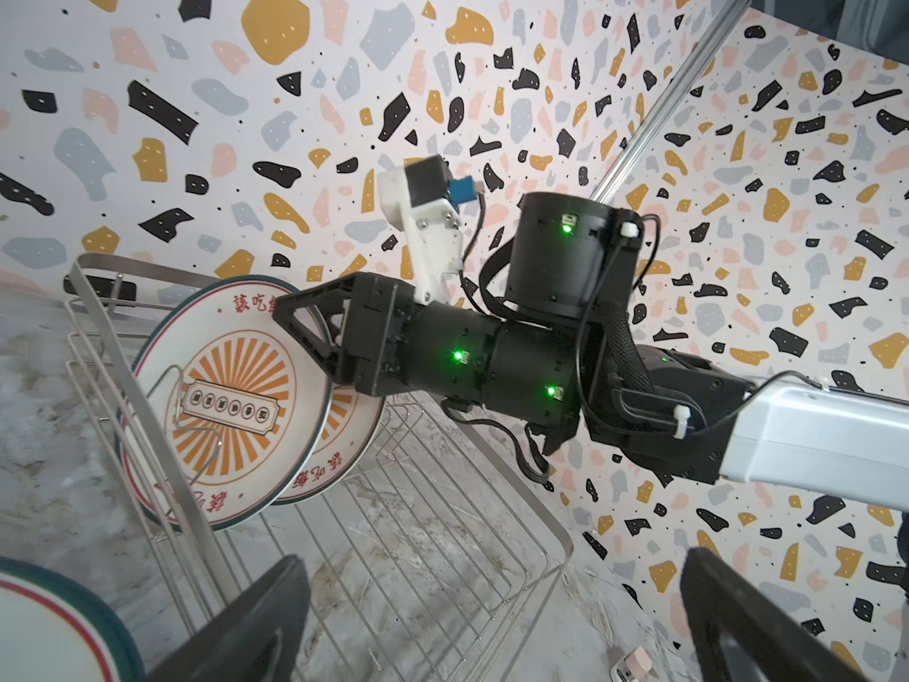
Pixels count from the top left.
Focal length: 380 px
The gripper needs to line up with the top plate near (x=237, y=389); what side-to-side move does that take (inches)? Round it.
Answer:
Looks like 8 inches left.
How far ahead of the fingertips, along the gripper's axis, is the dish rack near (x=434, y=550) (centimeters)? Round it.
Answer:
About 24 centimeters along the axis.
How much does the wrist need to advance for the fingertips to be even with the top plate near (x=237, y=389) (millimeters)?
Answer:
Close to 191 millimeters.
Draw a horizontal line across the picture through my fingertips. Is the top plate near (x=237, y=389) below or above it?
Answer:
In the picture, the top plate near (x=237, y=389) is above the fingertips.
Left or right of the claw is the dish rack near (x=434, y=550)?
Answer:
left
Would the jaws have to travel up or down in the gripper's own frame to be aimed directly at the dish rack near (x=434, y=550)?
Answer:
You'd move down.
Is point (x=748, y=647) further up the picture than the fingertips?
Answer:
No.
